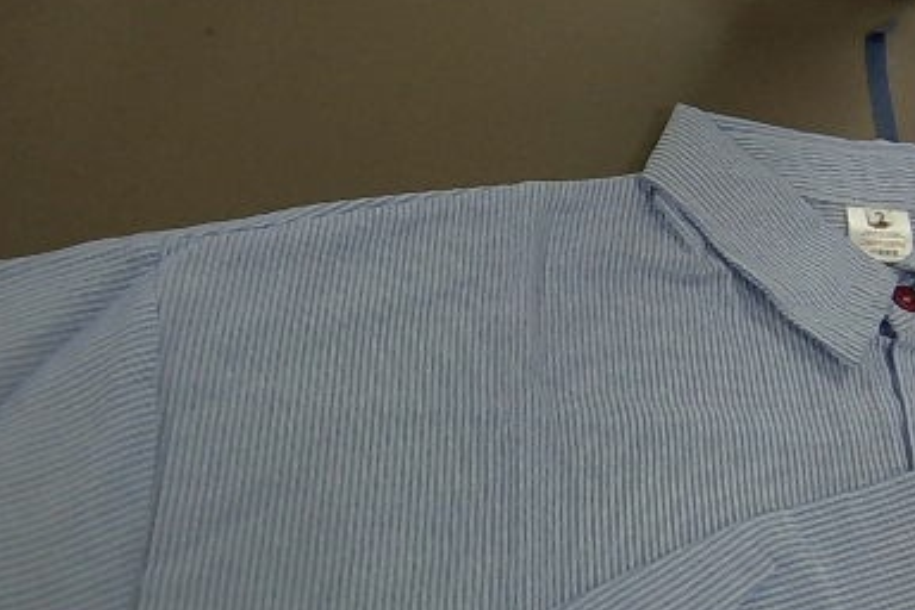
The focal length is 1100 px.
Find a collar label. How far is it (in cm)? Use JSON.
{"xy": [875, 229], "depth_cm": 43.4}
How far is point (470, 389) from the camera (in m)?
0.36
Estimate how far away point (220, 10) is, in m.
0.42
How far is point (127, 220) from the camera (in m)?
0.37
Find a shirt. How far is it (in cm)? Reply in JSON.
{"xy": [141, 503], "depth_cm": 31.6}
